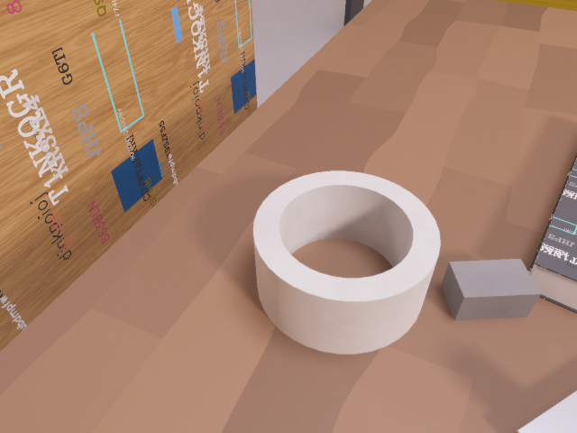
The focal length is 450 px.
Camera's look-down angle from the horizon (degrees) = 43
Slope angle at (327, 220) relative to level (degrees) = 90
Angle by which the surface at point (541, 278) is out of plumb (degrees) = 0
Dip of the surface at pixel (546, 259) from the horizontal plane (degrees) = 0
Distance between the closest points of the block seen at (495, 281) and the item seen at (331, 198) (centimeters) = 1.2
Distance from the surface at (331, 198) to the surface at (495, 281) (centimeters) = 10.9
